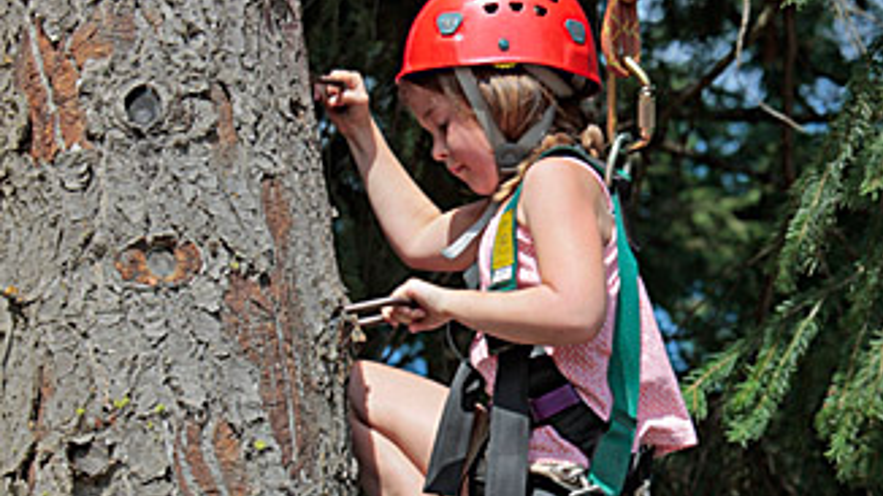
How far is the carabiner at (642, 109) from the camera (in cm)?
668.7
